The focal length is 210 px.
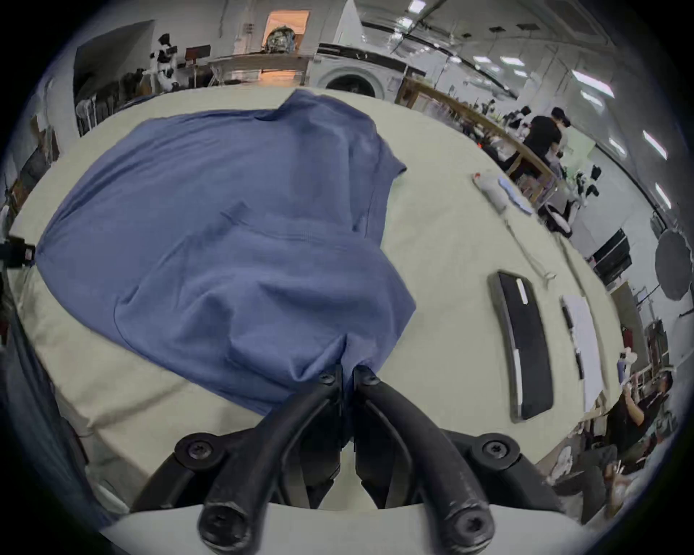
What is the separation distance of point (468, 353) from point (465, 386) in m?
0.029

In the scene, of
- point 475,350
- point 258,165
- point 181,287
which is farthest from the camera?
point 258,165

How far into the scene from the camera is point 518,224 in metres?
0.312

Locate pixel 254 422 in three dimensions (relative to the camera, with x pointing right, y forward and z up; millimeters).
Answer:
(-55, 95, -86)

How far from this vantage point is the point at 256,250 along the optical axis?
14.2 centimetres

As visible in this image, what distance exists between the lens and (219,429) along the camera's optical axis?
0.296 feet

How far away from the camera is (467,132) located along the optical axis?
4.322 metres

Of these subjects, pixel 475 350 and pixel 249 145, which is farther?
pixel 249 145

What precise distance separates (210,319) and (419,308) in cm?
15.5

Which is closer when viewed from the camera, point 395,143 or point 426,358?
point 426,358

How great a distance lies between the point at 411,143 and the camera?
38.9cm

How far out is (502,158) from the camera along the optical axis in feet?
8.437

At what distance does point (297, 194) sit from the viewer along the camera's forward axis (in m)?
0.183

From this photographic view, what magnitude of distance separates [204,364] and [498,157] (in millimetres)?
4371

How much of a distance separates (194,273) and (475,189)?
469mm

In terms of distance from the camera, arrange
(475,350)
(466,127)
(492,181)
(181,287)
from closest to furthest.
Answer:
(181,287) < (475,350) < (492,181) < (466,127)

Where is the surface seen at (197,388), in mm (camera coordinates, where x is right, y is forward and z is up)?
(-101, 101, -75)

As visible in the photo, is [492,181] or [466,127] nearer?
[492,181]

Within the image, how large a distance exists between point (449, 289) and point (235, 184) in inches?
9.65

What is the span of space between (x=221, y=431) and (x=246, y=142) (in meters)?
0.317

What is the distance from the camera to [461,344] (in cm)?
15.0

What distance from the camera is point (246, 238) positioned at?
0.481 feet

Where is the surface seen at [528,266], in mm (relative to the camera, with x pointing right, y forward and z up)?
(287, 241, 18)
